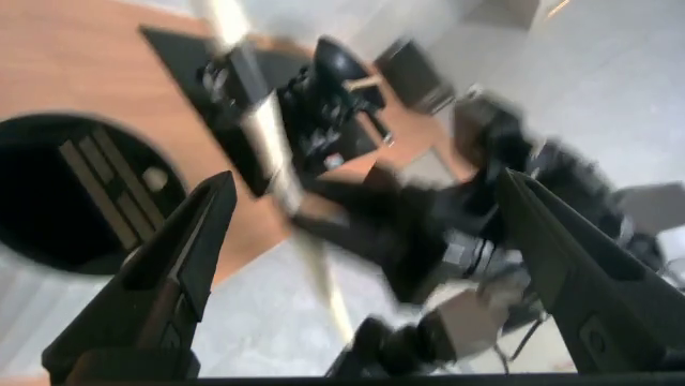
**The black mat located at (182,54) or pixel (481,62): which one is farther away from the camera?**
pixel (481,62)

**Pixel (657,29): less than 310 centimeters from camera? (Y/N)**
Y

**Seen from the camera, which is farther off, pixel (279,305) or pixel (47,305)?**
pixel (279,305)

**Give the depth of pixel (119,150) relative to the camera.**
27.1 centimeters

**Out of pixel (20,354) and pixel (669,46), which one is the farther away?**
pixel (669,46)

**need distance the black mat located at (182,54) to pixel (481,62)**
187.4 centimeters

**What's the 3D distance pixel (20,354) to pixel (279,305)?**
145.8 centimeters

**Can you estimate how far pixel (669,46) is from pixel (47,305)?**
248.9 centimeters

